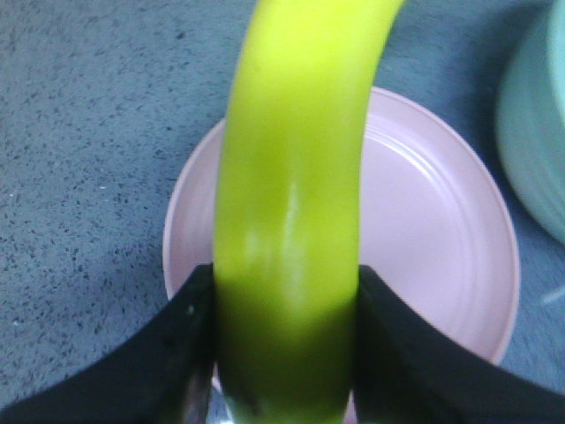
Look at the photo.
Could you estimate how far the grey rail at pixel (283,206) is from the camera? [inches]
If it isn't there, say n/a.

n/a

Let me know the depth of point (465,68). [inches]

That's 12.3 inches.

How far back from the lens is point (374,64)? [inches]

About 4.4 inches from the camera.

Give me the range from the camera to the pink plate at pixel (442,256). [inches]
If it isn't there, say n/a.

That's 10.4 inches.

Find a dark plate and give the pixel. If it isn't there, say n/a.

n/a

